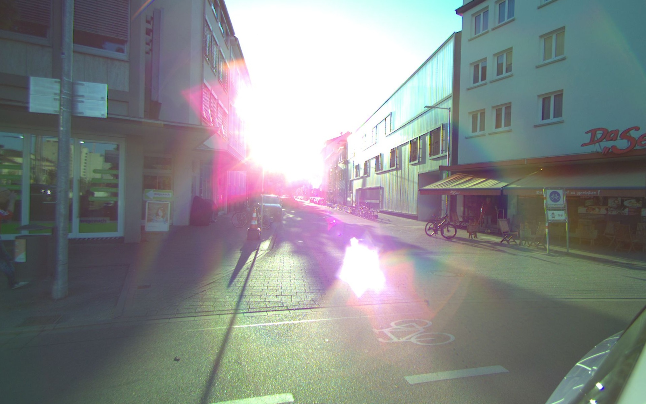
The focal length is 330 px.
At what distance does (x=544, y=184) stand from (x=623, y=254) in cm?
331

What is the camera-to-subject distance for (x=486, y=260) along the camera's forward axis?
8.98 meters

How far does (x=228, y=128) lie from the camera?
25.3 m

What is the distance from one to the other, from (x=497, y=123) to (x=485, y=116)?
0.88m

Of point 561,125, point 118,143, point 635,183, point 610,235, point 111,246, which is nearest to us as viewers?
point 111,246

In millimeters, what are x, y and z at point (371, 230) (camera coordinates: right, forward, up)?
(2771, 17428, -1640)

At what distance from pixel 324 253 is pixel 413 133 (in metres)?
20.9

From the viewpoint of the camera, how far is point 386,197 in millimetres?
35269

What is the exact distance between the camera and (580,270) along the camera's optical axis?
7892 millimetres

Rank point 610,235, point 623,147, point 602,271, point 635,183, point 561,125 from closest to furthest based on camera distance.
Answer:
point 602,271 → point 635,183 → point 623,147 → point 610,235 → point 561,125

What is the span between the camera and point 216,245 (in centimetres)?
982

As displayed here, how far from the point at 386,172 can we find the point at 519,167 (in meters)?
19.0

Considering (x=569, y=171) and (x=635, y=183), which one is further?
(x=569, y=171)

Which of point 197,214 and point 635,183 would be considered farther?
point 197,214

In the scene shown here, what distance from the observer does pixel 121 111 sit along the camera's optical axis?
9611mm

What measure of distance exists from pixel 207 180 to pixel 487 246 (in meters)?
13.9

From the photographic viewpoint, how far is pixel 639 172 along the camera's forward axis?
11481 millimetres

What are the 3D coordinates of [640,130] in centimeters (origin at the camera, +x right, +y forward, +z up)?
(1253, 1301, 253)

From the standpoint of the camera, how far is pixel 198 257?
8106mm

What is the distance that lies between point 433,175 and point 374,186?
1409 cm

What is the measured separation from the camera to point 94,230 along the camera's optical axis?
30.6 ft

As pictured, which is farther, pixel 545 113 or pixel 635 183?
pixel 545 113

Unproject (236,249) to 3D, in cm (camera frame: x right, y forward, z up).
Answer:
(-233, 940, -140)
